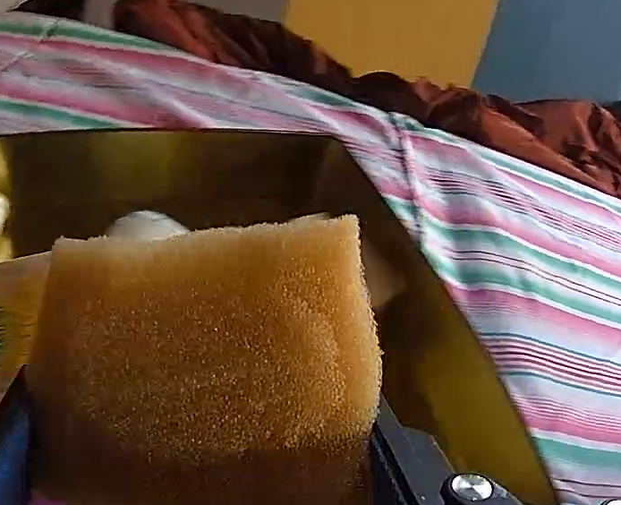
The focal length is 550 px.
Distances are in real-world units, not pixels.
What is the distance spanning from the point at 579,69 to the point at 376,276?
970 millimetres

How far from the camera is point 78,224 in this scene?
0.294 meters

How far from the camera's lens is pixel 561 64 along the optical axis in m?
0.992

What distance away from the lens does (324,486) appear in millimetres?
94

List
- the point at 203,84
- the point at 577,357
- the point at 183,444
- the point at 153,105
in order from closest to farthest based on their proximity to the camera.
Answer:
the point at 183,444 < the point at 577,357 < the point at 153,105 < the point at 203,84

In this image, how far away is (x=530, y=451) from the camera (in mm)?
213

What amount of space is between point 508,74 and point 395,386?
0.899 metres

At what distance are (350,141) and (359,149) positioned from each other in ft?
0.035

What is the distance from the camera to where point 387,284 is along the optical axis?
0.928 feet

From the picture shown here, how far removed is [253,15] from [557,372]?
824 mm

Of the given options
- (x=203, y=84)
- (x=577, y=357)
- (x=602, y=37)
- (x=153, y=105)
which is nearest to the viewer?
(x=577, y=357)

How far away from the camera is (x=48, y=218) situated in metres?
0.289

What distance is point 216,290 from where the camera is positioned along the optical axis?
0.102m

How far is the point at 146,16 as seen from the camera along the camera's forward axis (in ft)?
1.668

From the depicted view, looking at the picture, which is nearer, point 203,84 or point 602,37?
point 203,84

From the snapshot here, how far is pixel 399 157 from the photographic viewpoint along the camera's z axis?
0.457 meters

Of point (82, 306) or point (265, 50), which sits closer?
point (82, 306)

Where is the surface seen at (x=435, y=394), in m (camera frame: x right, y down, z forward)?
(0.066, 0.072, 0.274)

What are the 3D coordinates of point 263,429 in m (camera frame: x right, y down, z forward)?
(-0.008, 0.031, 0.094)

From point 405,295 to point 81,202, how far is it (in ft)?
0.632

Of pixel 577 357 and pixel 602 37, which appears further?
pixel 602 37

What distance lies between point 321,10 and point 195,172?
725 millimetres

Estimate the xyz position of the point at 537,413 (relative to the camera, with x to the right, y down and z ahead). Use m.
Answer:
(0.138, 0.093, 0.297)
